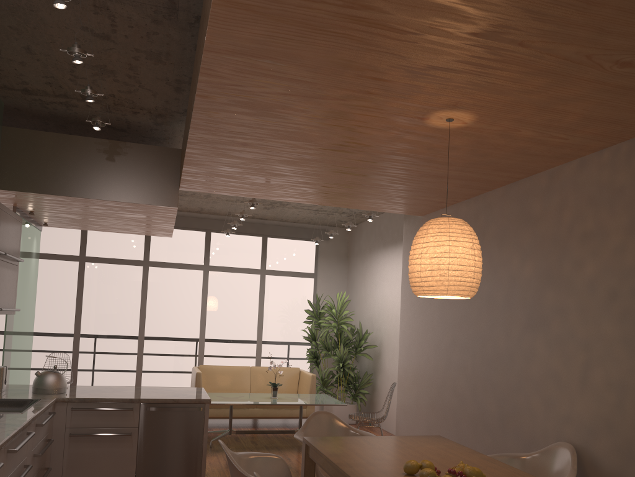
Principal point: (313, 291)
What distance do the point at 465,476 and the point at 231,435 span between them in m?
5.14

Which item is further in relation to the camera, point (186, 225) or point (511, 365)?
point (186, 225)

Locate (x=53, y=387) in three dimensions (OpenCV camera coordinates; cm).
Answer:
(-211, 78, 444)

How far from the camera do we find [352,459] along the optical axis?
3138 millimetres

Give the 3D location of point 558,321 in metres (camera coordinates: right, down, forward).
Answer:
(1.72, 0.21, 3.85)

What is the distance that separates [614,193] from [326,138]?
186 cm

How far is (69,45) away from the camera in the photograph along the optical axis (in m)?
3.76

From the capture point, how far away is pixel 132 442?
174 inches

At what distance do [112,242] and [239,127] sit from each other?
6.50 meters

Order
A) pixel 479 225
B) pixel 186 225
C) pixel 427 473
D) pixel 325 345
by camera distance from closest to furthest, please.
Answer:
pixel 427 473
pixel 479 225
pixel 325 345
pixel 186 225

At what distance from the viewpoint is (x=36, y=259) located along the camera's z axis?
6.72 meters

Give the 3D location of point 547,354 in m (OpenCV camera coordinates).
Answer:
(1.68, 0.45, 3.94)

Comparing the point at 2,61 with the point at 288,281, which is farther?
the point at 288,281

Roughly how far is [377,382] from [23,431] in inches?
240

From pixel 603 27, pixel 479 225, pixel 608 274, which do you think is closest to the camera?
pixel 603 27

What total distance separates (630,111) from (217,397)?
555cm

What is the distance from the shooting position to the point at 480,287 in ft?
15.8

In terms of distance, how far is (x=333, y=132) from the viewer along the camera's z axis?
11.4 feet

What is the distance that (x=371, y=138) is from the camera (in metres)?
3.57

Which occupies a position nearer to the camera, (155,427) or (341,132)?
(341,132)

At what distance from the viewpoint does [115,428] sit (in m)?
4.38

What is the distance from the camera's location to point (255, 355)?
9.86 metres

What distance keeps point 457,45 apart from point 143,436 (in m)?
3.65
